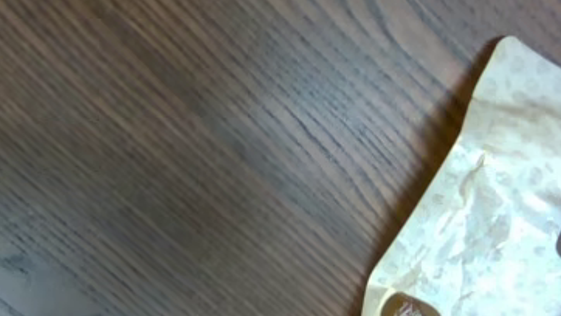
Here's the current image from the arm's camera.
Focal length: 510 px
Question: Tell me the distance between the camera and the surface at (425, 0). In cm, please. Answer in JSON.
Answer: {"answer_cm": 19.0}

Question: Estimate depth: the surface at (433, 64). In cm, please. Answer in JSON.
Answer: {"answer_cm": 19.4}

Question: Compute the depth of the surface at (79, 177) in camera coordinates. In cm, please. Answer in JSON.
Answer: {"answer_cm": 17.7}

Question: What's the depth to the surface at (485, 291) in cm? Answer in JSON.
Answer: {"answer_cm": 19.1}

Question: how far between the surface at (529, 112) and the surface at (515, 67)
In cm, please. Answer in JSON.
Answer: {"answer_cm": 1.7}

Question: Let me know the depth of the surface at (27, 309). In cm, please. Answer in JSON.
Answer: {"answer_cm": 18.0}

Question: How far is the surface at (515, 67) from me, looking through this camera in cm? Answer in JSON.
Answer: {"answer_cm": 19.4}

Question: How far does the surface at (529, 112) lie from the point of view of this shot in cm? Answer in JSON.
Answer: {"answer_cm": 19.2}

